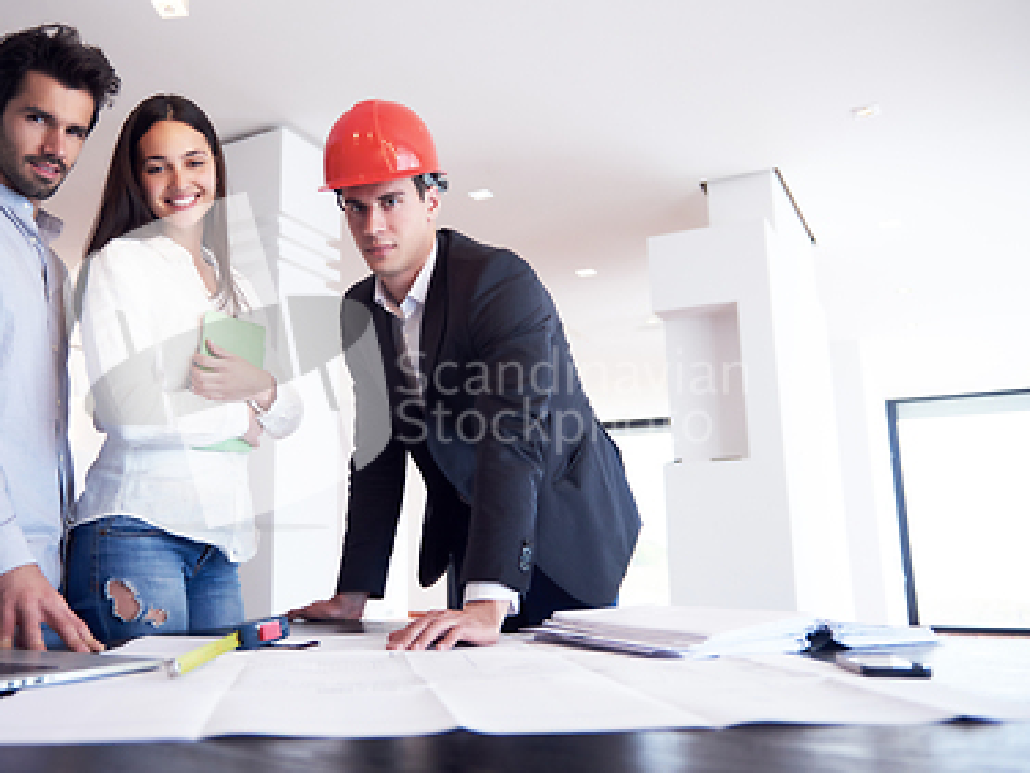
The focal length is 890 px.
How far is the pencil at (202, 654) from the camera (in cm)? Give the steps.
Edges: (166, 672), (239, 638)
Actual span across the line of sight ≈ 6.5 cm
Span in the image = √((239 − 166)² + (672 − 638)²) = 81 px
Distance from the camera = focal length × actual span / span in the image = 890 × 6.5 / 81 = 71.4 cm
